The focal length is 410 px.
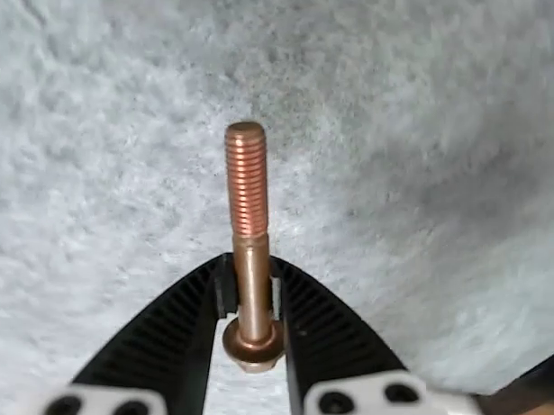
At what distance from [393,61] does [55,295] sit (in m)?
0.179

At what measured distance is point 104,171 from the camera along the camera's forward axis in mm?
160

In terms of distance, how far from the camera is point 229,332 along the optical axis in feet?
0.413

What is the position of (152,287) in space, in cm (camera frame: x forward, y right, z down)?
(19.3, -5.9, 3.8)

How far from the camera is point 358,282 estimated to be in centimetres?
19.8

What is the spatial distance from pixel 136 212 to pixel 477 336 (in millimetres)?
185

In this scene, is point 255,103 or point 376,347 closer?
point 376,347

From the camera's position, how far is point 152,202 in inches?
6.66

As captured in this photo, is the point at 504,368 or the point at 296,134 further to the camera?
the point at 504,368

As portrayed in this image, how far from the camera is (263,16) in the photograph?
13.5 centimetres

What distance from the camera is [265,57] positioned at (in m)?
0.142

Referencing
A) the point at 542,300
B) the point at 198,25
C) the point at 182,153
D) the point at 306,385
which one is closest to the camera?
the point at 306,385

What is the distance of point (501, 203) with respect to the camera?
181 mm

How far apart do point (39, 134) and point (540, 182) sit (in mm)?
202

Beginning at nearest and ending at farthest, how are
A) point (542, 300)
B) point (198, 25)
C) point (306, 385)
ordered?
point (306, 385) < point (198, 25) < point (542, 300)

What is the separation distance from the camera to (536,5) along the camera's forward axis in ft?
0.461

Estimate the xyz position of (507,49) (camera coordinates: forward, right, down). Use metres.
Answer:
(0.147, 0.082, -0.056)

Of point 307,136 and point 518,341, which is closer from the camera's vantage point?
point 307,136

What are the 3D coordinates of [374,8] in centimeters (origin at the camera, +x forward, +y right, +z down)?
(13.7, 3.2, -6.6)

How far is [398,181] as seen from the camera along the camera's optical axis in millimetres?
172

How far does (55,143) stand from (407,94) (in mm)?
133

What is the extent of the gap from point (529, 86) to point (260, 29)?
4.02 inches

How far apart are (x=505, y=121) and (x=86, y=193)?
0.553ft
